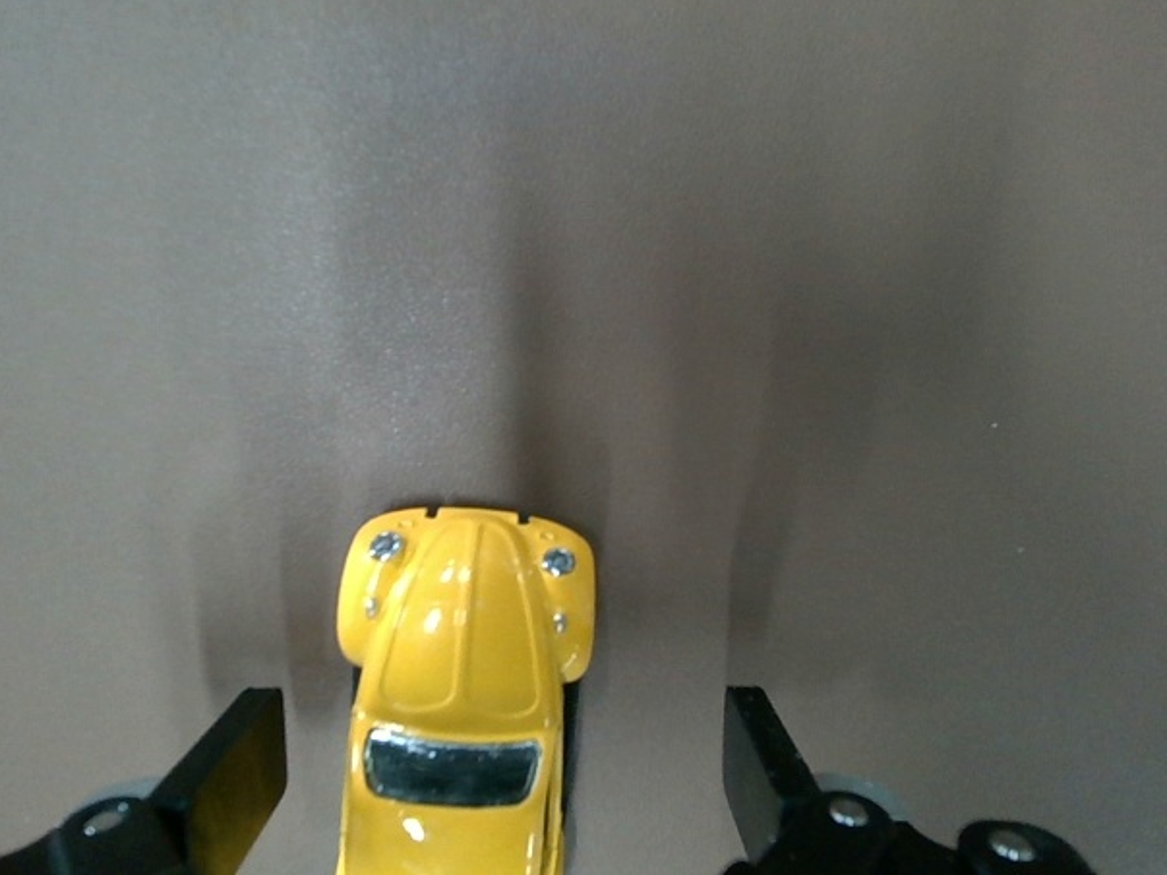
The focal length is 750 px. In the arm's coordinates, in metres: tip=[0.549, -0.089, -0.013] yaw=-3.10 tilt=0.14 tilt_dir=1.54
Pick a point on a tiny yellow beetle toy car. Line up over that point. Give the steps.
Tiny yellow beetle toy car: at (461, 692)
Where the gripper would land: (506, 702)
Offset right in the image ≈ -0.005 m
Offset up in the image ≈ 0.023 m
Image right, in the arm's axes = (cos(yaw), sin(yaw)) = (cos(-3.10), sin(-3.10)) = (-0.999, -0.042)
Image up, in the arm's axes = (-sin(yaw), cos(yaw)) = (0.042, -0.999)
Move = offset right · image right + offset up · image up = -0.005 · (-0.999, -0.042) + 0.023 · (0.042, -0.999) = (0.006, -0.023) m
Goal = tip + move = (0.549, -0.089) + (0.006, -0.023) = (0.555, -0.112) m
Length of the move = √(0.006² + (-0.023)²) = 0.024 m
Lined up before the move (within 0.02 m)? 0.024 ≥ 0.02, so no
